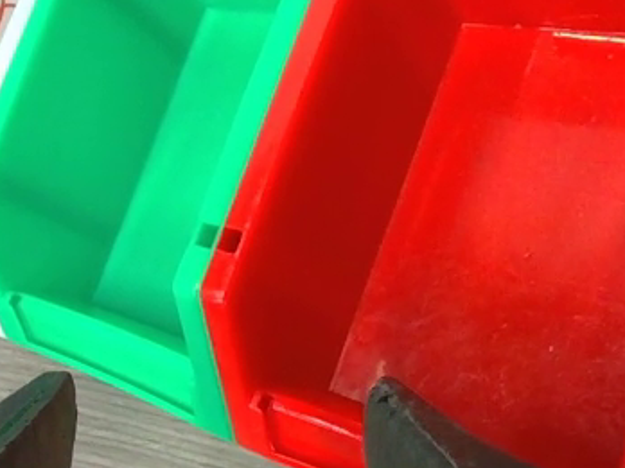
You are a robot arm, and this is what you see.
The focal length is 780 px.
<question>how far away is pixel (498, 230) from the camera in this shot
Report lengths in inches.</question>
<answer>~10.4 in</answer>
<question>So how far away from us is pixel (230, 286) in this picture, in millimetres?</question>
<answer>~212 mm</answer>
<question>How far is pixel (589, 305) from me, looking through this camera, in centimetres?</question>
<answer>~24.4 cm</answer>
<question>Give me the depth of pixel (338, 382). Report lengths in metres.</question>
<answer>~0.270 m</answer>
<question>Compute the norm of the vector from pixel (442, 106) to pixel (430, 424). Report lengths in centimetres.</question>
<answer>~18.9 cm</answer>
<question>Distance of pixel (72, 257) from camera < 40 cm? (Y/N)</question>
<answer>Y</answer>
